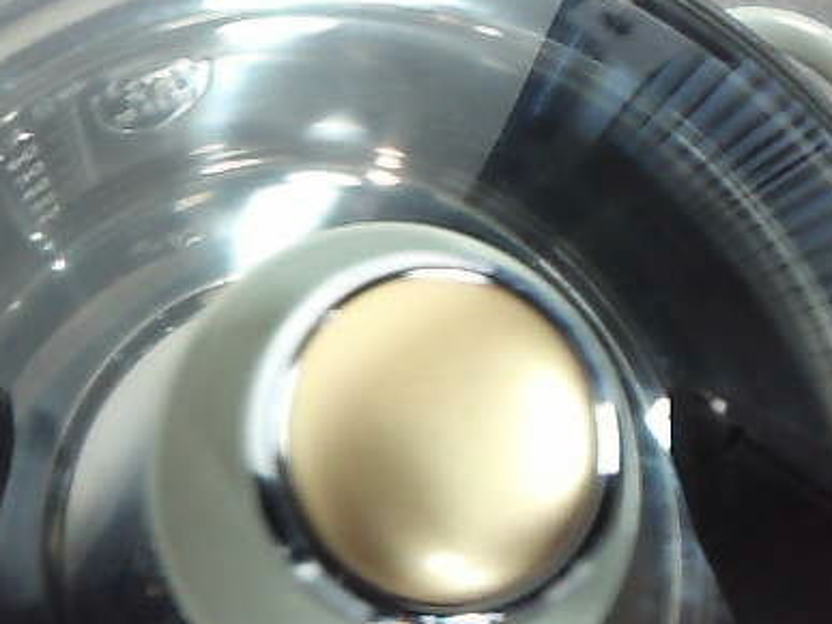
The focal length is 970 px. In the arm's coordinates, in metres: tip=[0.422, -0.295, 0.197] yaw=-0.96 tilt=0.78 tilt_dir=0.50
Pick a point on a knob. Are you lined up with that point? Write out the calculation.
Knob: pixel (439, 442)
Where the gripper would land if lowered straight down: (342, 413)
Gap right in the picture ≈ 0.010 m
Gap up in the picture ≈ -0.006 m
Picture right, in the arm's axes = (cos(yaw), sin(yaw)) = (cos(-0.96), sin(-0.96)) = (0.574, -0.819)
Picture up, in the arm's axes = (-sin(yaw), cos(yaw)) = (0.819, 0.574)
Move = gap right × picture right + gap up × picture up = 0.010 × (0.574, -0.819) + (-0.006) × (0.819, 0.574) = (0.001, -0.012) m
Goal = tip + move = (0.422, -0.295) + (0.001, -0.012) = (0.423, -0.307) m
Distance to move = √(0.001² + (-0.012)²) = 0.012 m
Lined up (within 0.02 m)? 0.012 < 0.02, so yes
